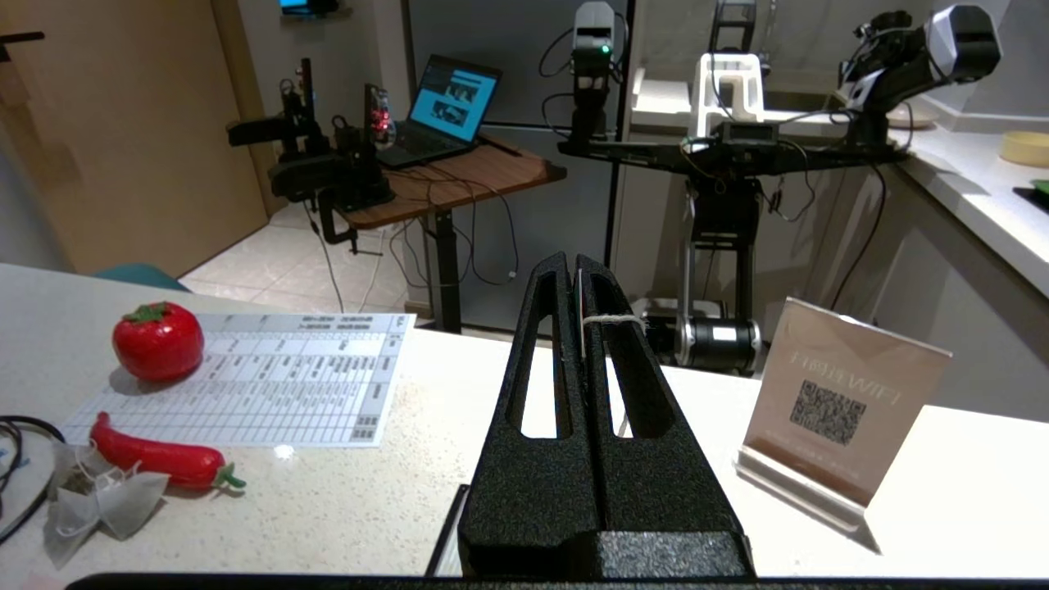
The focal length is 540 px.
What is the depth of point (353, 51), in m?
3.225
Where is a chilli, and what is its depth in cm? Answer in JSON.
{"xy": [160, 460], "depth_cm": 41.6}
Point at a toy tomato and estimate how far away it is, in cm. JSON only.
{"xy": [156, 339], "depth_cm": 50.8}
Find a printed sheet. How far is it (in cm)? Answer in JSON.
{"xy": [271, 384], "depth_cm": 53.0}
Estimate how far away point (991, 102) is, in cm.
126.1
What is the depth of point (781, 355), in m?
0.407
